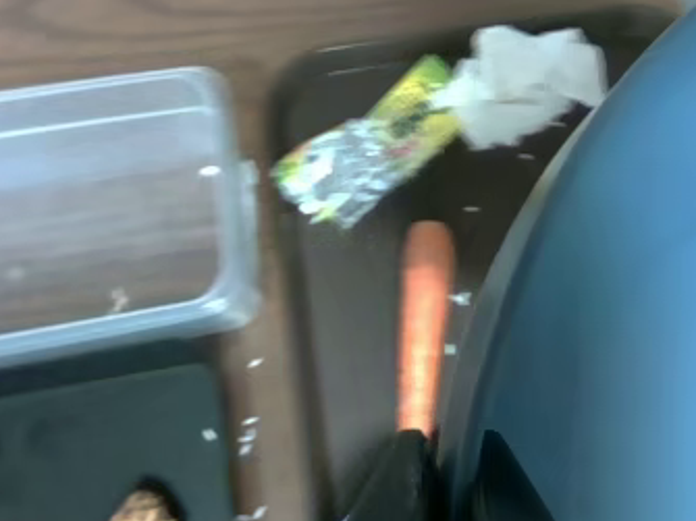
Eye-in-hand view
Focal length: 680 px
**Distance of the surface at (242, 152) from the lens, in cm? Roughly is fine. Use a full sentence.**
The camera sees the surface at (242, 152) at a depth of 45 cm.

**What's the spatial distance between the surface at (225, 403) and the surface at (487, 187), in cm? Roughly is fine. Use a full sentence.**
A string stretched from the surface at (225, 403) to the surface at (487, 187) would measure 21 cm.

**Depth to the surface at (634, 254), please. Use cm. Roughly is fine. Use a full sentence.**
From the lens, the surface at (634, 254) is about 12 cm away.

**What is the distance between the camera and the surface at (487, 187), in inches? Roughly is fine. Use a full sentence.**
Measured from the camera, the surface at (487, 187) is 17 in away.

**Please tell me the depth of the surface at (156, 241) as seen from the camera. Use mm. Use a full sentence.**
The range from the camera to the surface at (156, 241) is 445 mm.

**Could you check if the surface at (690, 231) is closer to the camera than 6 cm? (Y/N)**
N

